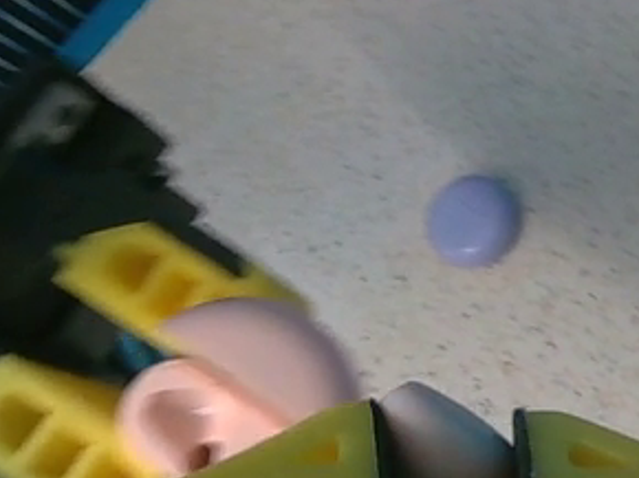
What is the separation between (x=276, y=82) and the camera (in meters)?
0.591

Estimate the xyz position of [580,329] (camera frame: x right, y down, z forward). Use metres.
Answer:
(0.123, 0.043, 0.402)

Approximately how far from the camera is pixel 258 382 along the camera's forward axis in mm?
162

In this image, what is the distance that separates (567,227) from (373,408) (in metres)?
0.353

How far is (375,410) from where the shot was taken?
0.296 feet

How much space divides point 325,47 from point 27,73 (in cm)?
38.1

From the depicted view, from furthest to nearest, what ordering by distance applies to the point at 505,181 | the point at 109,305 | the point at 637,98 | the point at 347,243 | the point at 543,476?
the point at 347,243, the point at 505,181, the point at 637,98, the point at 109,305, the point at 543,476

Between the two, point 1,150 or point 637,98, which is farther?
point 637,98

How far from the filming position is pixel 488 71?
0.486m

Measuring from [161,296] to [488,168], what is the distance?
0.992 ft

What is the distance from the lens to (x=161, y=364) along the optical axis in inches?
7.20

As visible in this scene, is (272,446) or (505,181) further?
(505,181)

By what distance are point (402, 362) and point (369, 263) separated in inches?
2.48

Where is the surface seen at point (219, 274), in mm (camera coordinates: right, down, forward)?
(-21, 7, 191)

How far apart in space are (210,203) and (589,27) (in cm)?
27.1

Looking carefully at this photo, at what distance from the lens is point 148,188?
0.196 m

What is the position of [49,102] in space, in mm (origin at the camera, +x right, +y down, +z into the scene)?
(-63, -33, 212)

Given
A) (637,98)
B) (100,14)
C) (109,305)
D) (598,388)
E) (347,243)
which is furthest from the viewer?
(100,14)

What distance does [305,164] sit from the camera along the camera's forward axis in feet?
1.797

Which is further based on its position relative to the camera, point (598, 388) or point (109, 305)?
point (598, 388)

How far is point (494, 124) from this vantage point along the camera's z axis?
1.545 ft

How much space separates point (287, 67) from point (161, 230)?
0.414 meters

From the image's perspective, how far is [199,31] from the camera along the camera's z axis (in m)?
0.663
